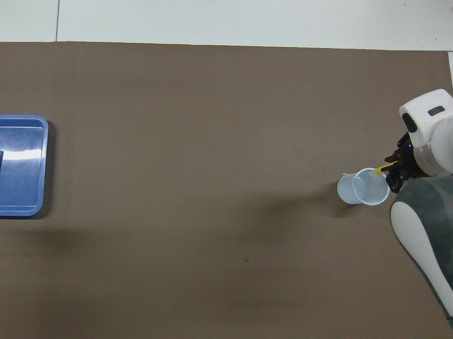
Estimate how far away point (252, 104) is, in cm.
91.6
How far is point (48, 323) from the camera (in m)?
0.816
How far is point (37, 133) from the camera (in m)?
0.886
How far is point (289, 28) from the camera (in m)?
0.948
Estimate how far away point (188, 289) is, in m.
0.840
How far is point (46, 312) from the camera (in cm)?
81.9
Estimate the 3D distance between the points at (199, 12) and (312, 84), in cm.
39.1
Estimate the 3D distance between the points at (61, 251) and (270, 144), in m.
0.629
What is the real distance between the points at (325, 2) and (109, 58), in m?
0.660
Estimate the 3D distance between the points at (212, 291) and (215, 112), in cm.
48.4
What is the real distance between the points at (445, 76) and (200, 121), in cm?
71.8
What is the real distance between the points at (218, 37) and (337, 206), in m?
0.582
